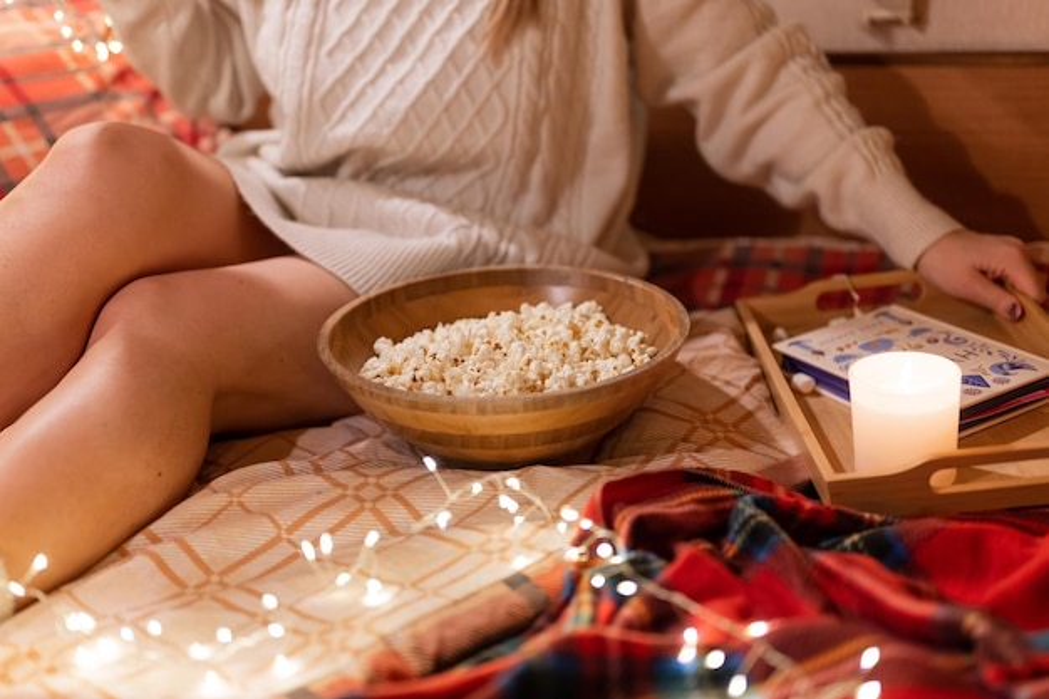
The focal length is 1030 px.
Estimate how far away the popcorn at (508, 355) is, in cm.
97.6
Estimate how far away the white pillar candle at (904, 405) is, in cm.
83.3
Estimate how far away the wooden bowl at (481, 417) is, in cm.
94.9
